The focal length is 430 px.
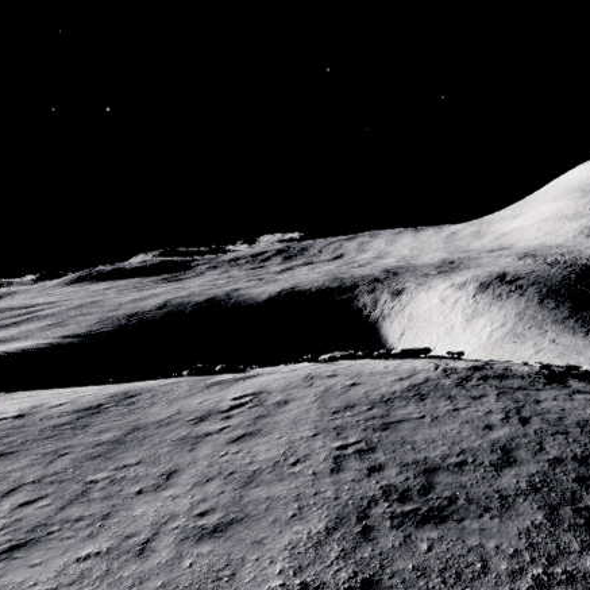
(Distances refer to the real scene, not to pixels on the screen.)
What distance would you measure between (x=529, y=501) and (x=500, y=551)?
1.86 m

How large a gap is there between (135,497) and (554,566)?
8.28m

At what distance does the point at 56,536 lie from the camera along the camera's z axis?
833 cm

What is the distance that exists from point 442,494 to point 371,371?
29.9ft

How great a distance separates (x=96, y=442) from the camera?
13.1 meters

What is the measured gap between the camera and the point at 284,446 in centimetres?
1137

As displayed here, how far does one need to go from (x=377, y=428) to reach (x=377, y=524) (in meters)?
4.29

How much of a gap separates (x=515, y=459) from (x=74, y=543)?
9749 mm

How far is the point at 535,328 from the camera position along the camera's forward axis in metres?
63.4

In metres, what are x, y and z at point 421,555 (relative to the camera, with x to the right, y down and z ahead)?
(2.13, 4.43, 7.05)

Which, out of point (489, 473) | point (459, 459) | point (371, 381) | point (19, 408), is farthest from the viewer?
point (19, 408)

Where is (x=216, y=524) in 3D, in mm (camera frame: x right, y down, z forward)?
(-1555, 4590, 8233)

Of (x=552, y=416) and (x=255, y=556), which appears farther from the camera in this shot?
(x=552, y=416)

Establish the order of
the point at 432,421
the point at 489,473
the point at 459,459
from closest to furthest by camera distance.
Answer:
the point at 489,473 < the point at 459,459 < the point at 432,421

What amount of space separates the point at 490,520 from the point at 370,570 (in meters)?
2.73

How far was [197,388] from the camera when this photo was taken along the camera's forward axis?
17827mm

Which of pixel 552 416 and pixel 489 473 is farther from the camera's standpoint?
pixel 552 416

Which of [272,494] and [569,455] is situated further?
[569,455]

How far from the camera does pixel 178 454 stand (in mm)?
11544

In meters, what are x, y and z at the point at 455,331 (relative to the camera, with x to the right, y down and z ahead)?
(27.19, 6.68, 73.62)

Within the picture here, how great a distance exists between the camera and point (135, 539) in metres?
7.92

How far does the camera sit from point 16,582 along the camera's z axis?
7105 millimetres

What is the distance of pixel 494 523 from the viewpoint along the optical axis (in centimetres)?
783
